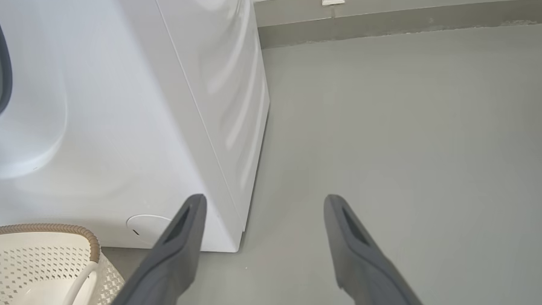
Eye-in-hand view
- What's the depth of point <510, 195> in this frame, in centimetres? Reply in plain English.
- Relative to the camera, point <510, 195> sits at a depth of 47.7cm.
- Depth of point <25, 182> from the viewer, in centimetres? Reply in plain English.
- Looking through the camera, point <25, 182> is about 37.6cm away.
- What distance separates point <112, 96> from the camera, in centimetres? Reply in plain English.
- The camera is separated from point <112, 96> by 25.5cm.
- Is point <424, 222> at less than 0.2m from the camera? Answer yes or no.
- No
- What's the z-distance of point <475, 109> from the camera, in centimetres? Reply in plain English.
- The camera is separated from point <475, 109> by 63.0cm.
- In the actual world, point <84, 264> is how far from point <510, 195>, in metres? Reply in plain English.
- The distance separating point <84, 264> and point <510, 195> is roughly 0.687m.
